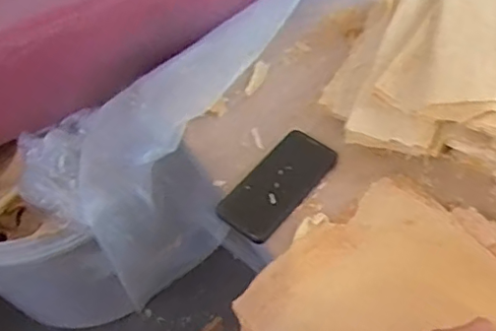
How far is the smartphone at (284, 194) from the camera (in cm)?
72.2
